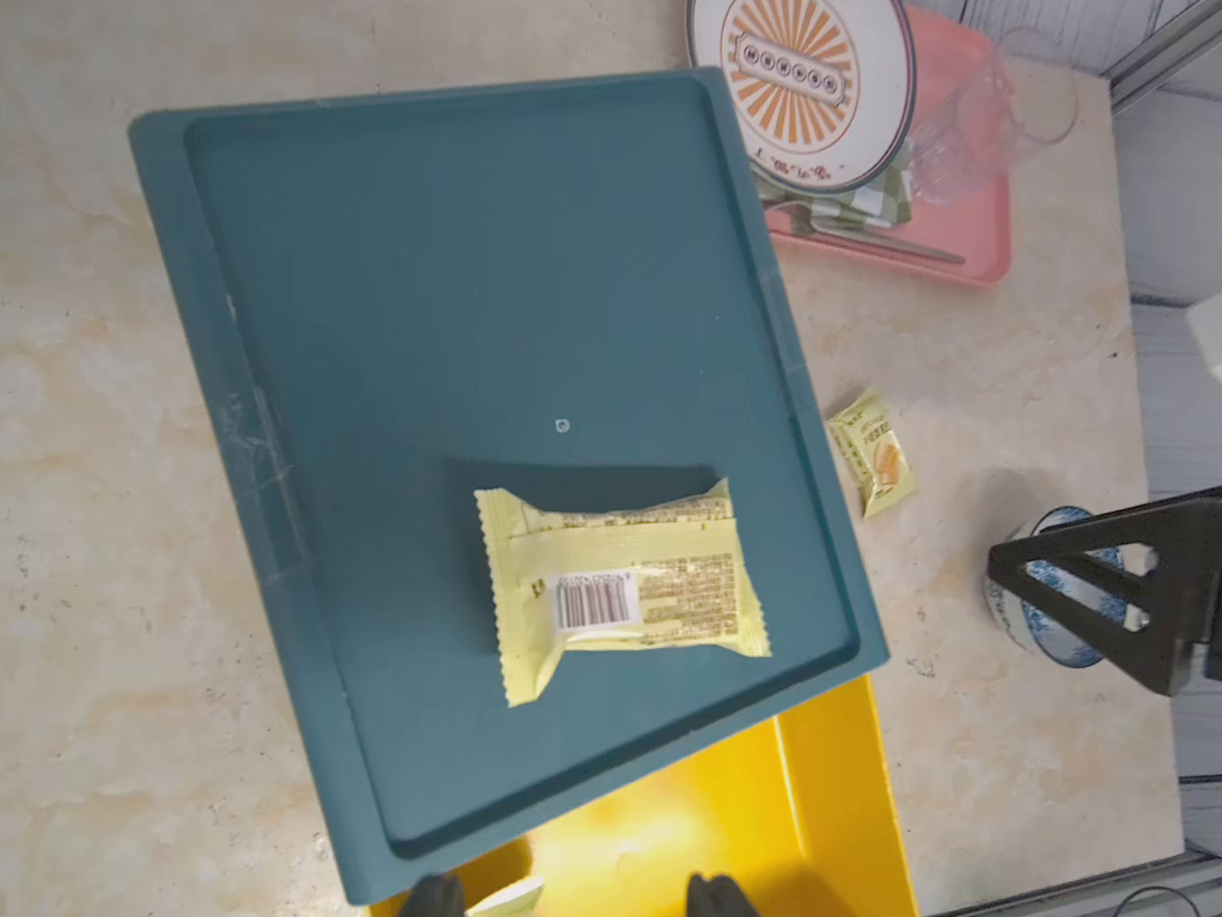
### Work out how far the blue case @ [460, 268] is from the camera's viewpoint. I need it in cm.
18.4 cm

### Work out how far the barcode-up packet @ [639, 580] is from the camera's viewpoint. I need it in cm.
17.7 cm

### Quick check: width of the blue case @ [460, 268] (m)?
0.182 m

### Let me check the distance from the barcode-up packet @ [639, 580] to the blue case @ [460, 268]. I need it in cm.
10.1 cm

